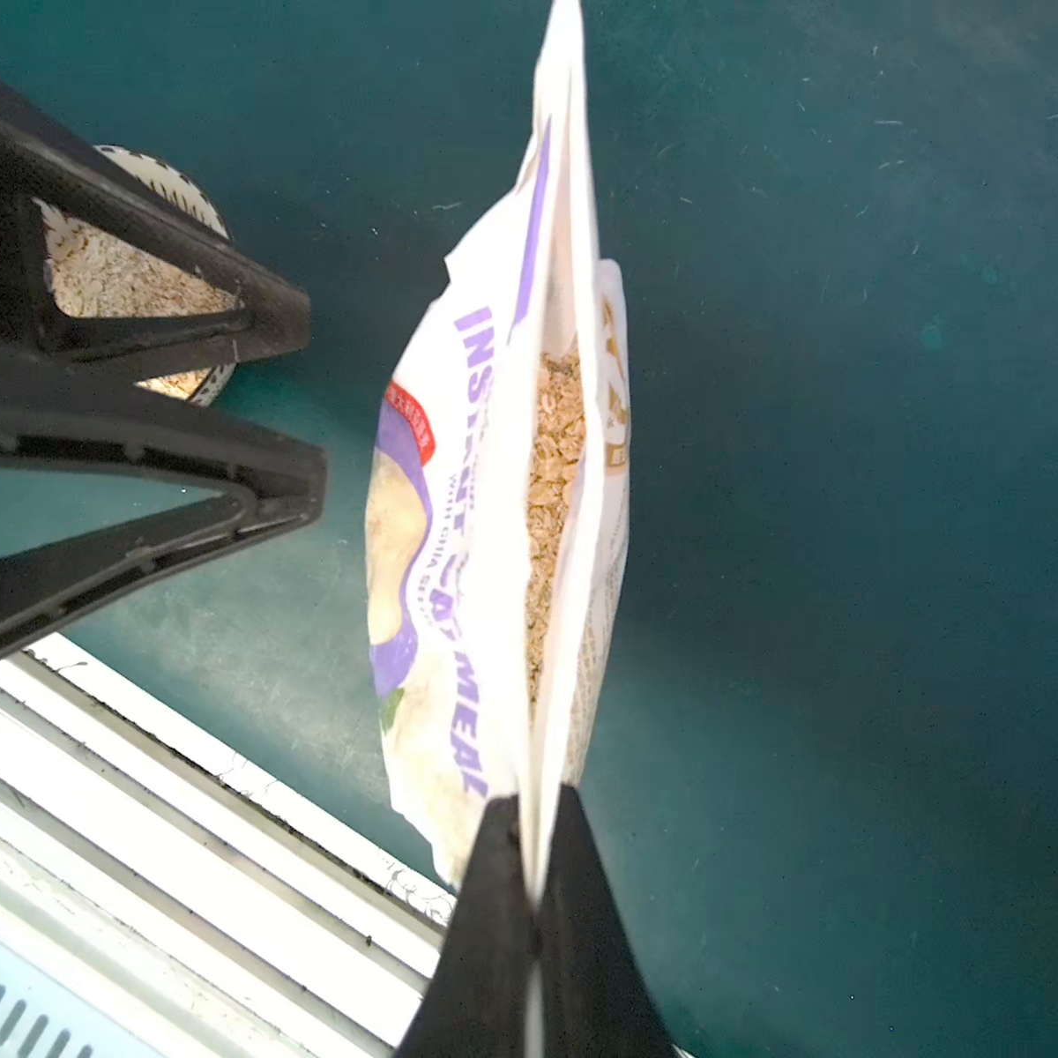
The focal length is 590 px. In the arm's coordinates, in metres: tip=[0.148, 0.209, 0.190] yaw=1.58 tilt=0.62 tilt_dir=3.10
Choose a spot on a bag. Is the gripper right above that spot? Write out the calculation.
Bag: pixel (482, 699)
Going straight down, the gripper lands at: (495, 688)
Error right in the picture ~ -0.005 m
Error up in the picture ~ 0.020 m
Picture right, in the arm's axes = (cos(yaw), sin(yaw)) = (cos(1.58), sin(1.58)) = (-0.009, 1.000)
Picture up, in the arm's axes = (-sin(yaw), cos(yaw)) = (-1.000, -0.009)
Move = error right * picture right + error up * picture up = -0.005 * (-0.009, 1.000) + 0.020 * (-1.000, -0.009) = (-0.020, -0.005) m
Target = tip + move = (0.148, 0.209) + (-0.020, -0.005) = (0.128, 0.204) m
Distance to move = sqrt((-0.020)**2 + (-0.005)**2) = 0.021 m
Lined up (within 0.02 m)? 0.021 >= 0.02, so no
